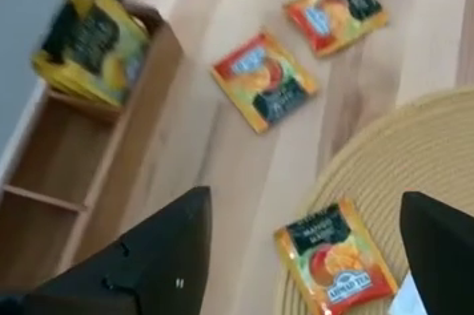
The orange sachet located at (332,257) sits 12 inches from the camera.
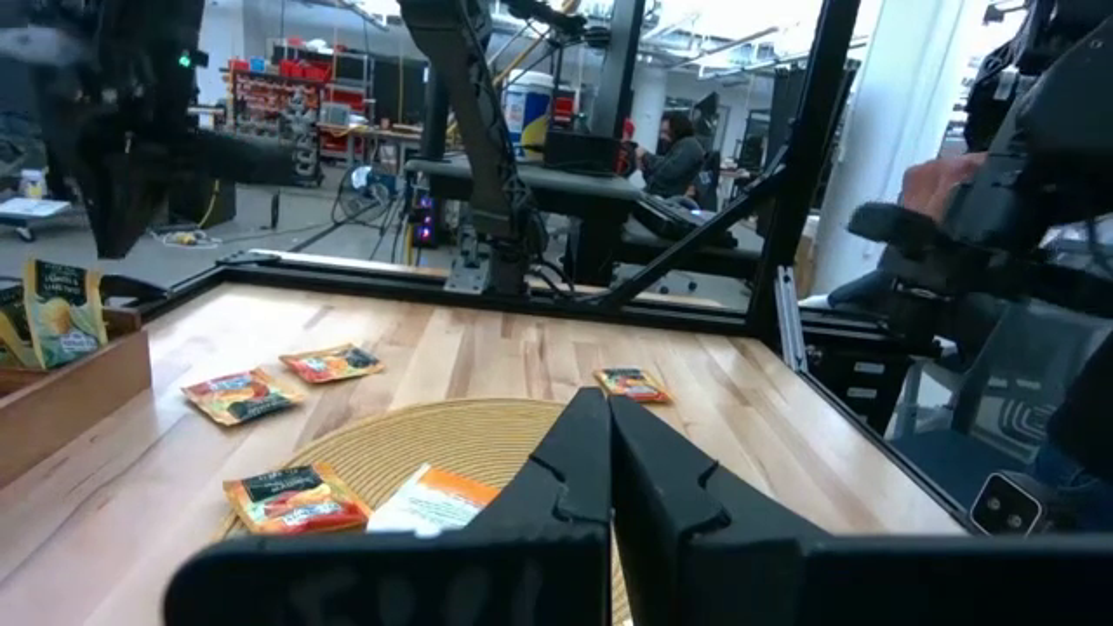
The wooden tray sits 16 inches from the camera.
